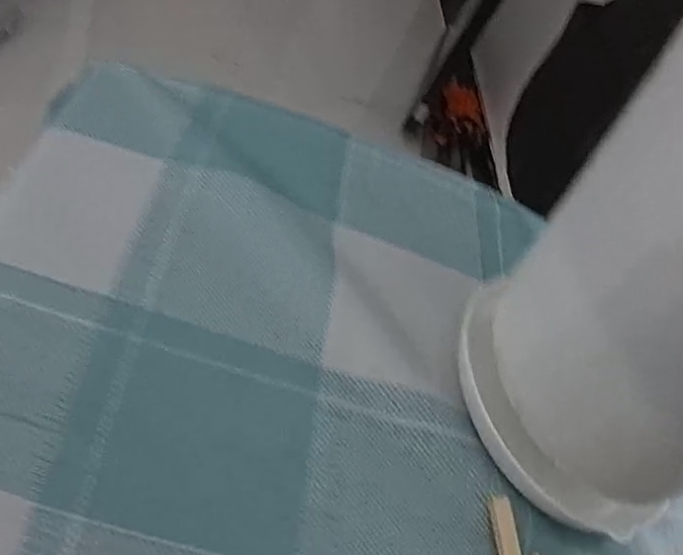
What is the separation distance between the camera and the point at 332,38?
134.3 cm

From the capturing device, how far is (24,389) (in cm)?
15.3

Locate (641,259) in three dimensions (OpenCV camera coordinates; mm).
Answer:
(79, -9, 148)

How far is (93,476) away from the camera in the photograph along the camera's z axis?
0.146 meters

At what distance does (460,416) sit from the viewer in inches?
8.42

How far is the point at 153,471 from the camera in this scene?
155 mm

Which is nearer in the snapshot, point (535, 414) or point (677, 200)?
point (677, 200)

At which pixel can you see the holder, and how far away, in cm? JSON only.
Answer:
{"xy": [651, 316], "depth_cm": 14.6}

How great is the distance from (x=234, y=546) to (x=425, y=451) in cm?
7.6

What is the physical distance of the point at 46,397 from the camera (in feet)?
0.507

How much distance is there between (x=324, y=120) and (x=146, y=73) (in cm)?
84.1

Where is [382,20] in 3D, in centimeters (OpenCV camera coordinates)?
(12.2, -69.8, 153.7)

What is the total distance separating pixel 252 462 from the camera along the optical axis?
0.554ft

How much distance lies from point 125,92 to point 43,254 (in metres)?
0.105

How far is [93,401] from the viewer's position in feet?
0.526

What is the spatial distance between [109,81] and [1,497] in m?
0.196

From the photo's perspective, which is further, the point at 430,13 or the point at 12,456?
the point at 430,13

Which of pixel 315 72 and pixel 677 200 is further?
pixel 315 72
